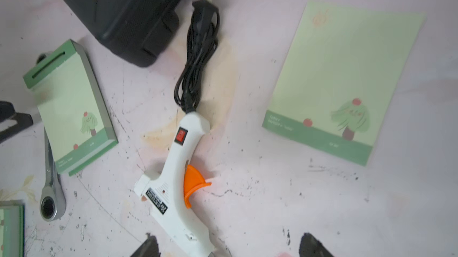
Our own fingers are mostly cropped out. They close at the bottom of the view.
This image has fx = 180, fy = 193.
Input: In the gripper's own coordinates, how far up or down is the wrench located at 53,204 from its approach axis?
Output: The up/down offset of the wrench located at 53,204 from the tool axis, in the gripper's frame, is 9.6 cm down.
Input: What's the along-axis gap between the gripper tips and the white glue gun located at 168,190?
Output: Something like 7.7 cm.
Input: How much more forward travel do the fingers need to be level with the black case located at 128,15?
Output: 13.0 cm or so.
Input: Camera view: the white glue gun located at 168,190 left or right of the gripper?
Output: Left, no doubt.
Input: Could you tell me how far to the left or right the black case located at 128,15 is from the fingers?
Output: I'd say 9.1 cm left.
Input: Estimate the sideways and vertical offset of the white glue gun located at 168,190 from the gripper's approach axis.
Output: It's 5.9 cm left and 3.0 cm down in the gripper's frame.
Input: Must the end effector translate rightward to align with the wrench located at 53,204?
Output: no
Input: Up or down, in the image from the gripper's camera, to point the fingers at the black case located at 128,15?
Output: Up, in the camera frame.
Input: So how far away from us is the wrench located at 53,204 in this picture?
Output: I'd say 25.1 cm.
